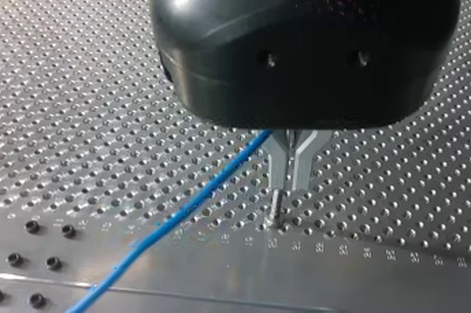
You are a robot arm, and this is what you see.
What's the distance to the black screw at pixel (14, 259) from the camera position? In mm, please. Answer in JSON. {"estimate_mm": 322}
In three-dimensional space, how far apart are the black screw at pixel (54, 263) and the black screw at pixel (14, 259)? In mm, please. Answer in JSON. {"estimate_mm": 30}
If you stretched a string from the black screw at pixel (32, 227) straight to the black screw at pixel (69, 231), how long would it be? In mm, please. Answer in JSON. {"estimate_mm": 30}
